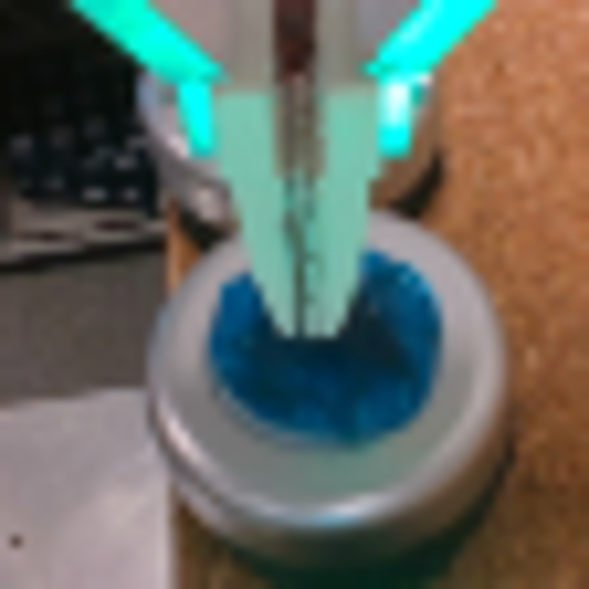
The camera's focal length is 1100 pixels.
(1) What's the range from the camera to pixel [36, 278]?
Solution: Approximately 1938 mm.
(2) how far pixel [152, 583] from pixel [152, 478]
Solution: Straight line: 69 mm.
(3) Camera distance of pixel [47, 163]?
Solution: Depth: 1829 mm.
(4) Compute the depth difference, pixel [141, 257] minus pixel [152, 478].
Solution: Approximately 1211 mm.
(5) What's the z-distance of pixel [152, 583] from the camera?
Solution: 680 mm, roughly.
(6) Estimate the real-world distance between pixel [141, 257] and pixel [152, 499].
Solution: Estimated: 1247 mm.
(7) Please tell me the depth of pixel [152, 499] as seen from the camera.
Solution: It's roughly 711 mm from the lens.
